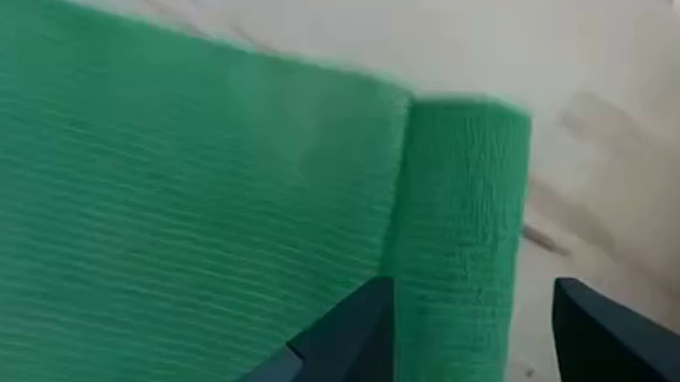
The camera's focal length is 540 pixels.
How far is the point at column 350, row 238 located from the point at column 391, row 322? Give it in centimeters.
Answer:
~5.7 cm
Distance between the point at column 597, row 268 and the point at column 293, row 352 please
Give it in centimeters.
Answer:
~12.6 cm
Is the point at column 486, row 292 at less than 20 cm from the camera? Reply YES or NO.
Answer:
YES
